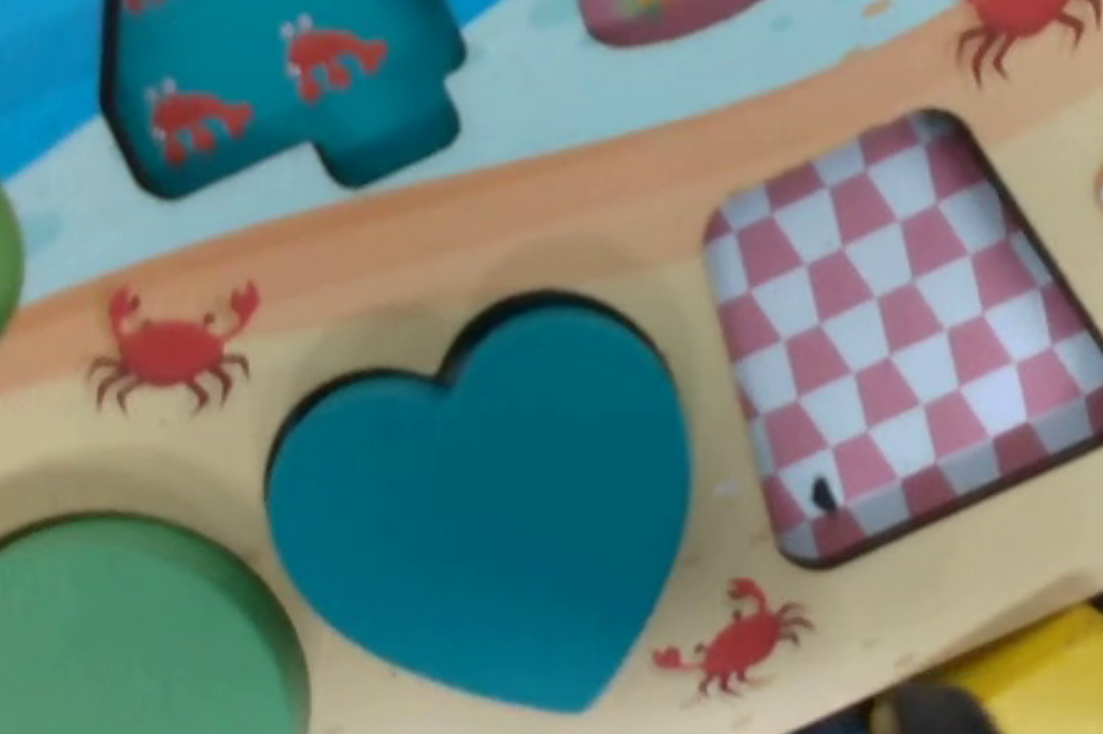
Toward the green disc, the teal heart must move in the image in this vertical direction: down.
The green disc sits, compared with the teal heart, to the left in the photo.
